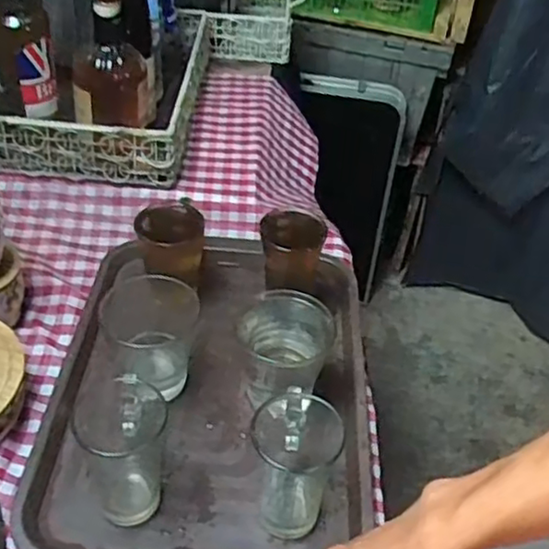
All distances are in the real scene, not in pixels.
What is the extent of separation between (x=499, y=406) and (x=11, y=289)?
3.854 ft

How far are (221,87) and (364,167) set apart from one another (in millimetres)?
583

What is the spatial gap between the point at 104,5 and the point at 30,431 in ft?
1.56

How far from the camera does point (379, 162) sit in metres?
1.59

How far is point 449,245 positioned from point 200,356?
1142 mm

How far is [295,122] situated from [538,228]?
81.9cm

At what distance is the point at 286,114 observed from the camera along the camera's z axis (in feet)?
3.55

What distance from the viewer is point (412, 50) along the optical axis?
1.41 meters

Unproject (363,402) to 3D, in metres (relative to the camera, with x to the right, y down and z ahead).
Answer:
(0.089, 0.128, 0.690)

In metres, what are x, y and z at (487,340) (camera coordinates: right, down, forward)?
(0.527, 0.163, 1.707)

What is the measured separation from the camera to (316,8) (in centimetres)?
142.5

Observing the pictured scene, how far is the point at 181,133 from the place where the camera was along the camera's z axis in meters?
0.93

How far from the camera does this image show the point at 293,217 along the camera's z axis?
746mm

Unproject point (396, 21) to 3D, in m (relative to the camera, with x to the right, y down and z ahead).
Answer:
(0.255, -0.528, 1.435)

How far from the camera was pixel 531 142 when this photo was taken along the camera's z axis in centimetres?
150.1

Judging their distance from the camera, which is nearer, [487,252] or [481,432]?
[481,432]

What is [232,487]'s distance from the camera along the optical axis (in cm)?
61.6

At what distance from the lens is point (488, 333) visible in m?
1.72

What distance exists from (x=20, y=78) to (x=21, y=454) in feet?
1.47

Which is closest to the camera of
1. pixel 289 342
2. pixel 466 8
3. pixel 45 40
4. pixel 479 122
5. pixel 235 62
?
pixel 289 342

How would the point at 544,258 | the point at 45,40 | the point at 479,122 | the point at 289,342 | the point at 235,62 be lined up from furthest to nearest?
the point at 544,258
the point at 479,122
the point at 235,62
the point at 45,40
the point at 289,342

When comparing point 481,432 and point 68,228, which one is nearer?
point 68,228

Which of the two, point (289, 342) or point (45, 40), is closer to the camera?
point (289, 342)
